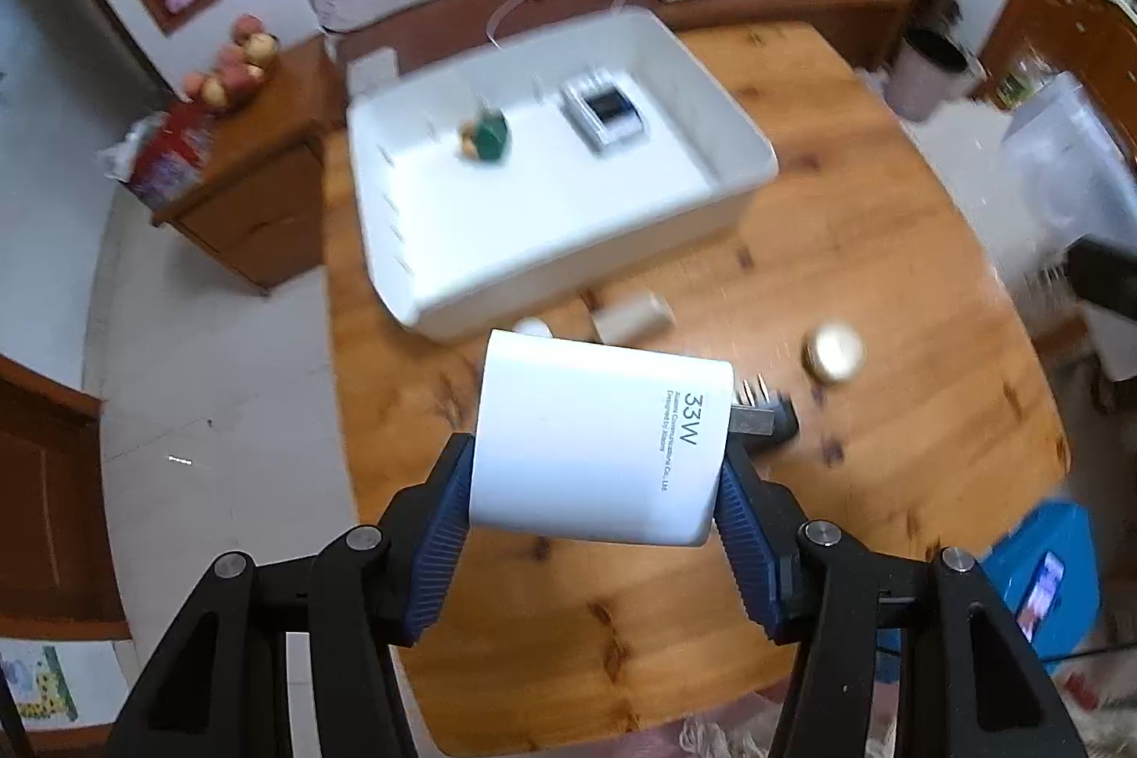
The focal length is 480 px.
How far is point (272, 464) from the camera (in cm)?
100.1
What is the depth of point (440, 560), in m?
0.085
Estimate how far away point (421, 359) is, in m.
0.382
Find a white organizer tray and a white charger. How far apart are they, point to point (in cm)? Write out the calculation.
White organizer tray: pixel (467, 245), depth ~ 41.9 cm
White charger: pixel (593, 443), depth ~ 10.5 cm
Difference in the image plane ~ 14.4 cm
Depth difference = 41.9 - 10.5 = 31.4 cm
Total distance = sqrt(difference in the image plane**2 + depth difference**2) = sqrt(14.4**2 + 31.4**2) = 34.5 cm
